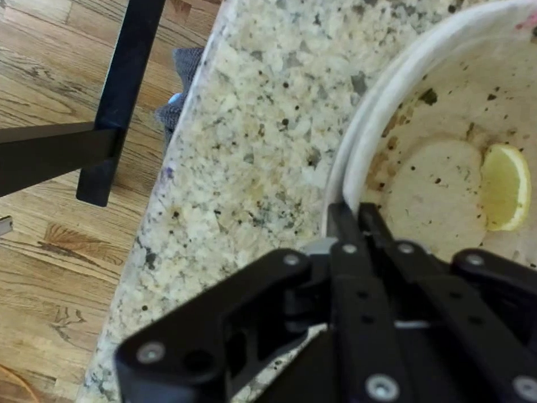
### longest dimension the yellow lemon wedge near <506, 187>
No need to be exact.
48 millimeters

